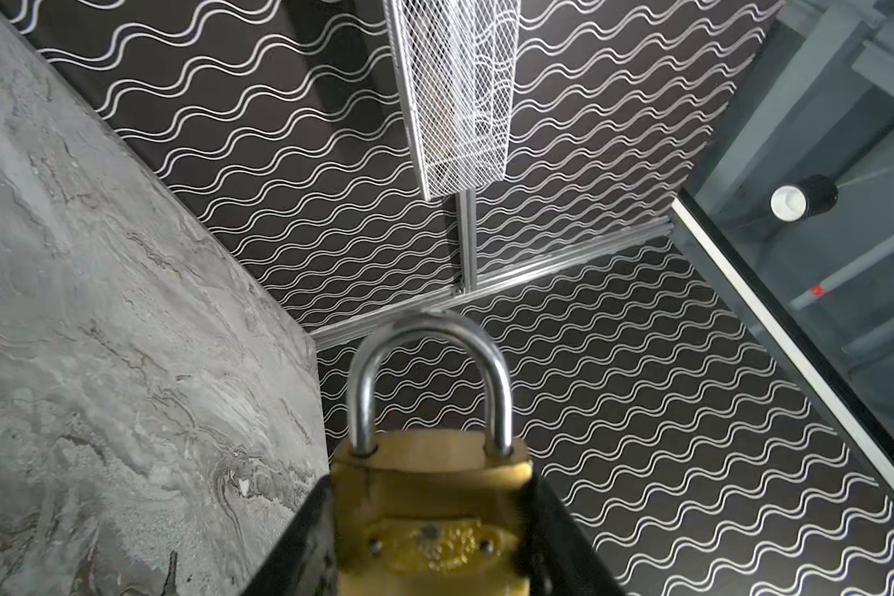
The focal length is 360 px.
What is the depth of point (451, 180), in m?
0.45
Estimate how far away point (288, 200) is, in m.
0.56
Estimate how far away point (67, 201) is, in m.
0.30
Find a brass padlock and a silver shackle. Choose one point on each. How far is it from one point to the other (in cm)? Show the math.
Brass padlock: pixel (429, 517), depth ≈ 7.8 cm
Silver shackle: pixel (447, 325), depth ≈ 8.1 cm
Offset in the image plane ≈ 3.9 cm
Depth offset = 8.1 − 7.8 = 0.3 cm
Total distance = √(offset in the image plane² + depth offset²) = √(3.9² + 0.3²) = 3.9 cm
